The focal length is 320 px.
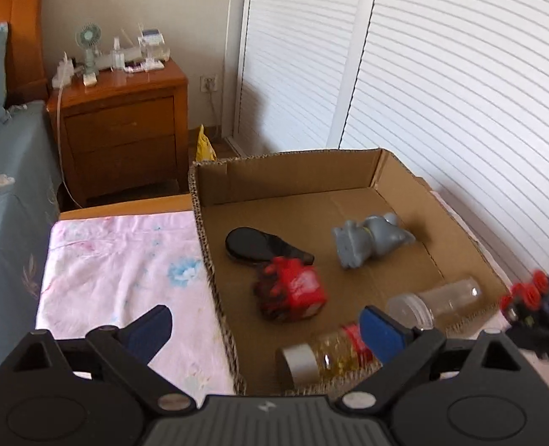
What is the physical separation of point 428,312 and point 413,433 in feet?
0.653

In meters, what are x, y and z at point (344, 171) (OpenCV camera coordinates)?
(0.088, -0.065, 0.388)

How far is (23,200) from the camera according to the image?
0.532 metres

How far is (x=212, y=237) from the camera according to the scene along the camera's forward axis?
0.317 m

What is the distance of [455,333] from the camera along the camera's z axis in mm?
201

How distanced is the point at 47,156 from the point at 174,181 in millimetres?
542

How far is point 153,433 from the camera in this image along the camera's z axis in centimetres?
4.8

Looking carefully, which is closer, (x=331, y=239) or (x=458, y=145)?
(x=331, y=239)

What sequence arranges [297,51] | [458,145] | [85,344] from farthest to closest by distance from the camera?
[297,51] → [458,145] → [85,344]

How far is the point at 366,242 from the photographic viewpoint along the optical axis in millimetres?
278

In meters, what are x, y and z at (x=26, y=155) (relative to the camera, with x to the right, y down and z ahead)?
(-0.614, -0.176, 0.591)

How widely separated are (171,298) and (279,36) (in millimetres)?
1017

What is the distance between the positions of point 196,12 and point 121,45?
1.126ft

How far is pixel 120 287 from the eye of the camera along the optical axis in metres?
0.275

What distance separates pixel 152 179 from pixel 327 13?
0.836 m

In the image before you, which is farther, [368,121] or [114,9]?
[114,9]

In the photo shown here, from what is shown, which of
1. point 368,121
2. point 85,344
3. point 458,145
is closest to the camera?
point 85,344

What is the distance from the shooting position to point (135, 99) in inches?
34.21

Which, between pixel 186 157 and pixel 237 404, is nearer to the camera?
pixel 237 404

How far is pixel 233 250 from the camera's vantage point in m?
0.290

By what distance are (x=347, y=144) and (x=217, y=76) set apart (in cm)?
86.3

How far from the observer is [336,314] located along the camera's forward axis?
26.5cm

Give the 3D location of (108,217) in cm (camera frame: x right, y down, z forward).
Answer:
(-19.5, -0.7, 33.6)
